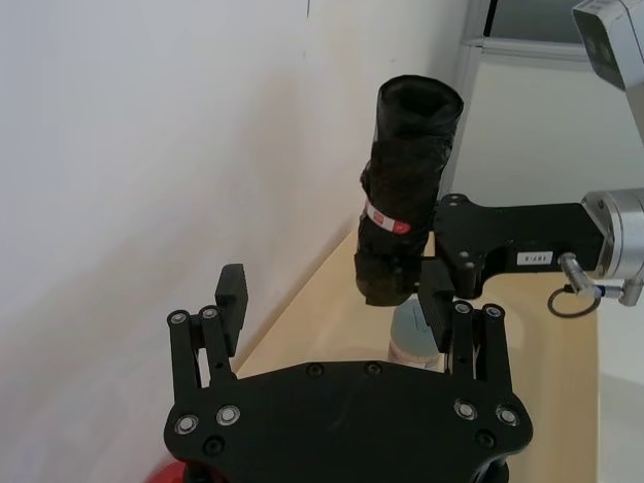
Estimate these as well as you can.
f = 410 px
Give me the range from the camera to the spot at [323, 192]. 39.3 centimetres
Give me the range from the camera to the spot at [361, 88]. 40.6 centimetres
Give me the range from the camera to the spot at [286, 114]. 29.2 centimetres
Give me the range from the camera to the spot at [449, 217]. 26.5 centimetres
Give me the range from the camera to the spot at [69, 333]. 18.3 centimetres
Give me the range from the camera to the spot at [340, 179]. 42.4 centimetres
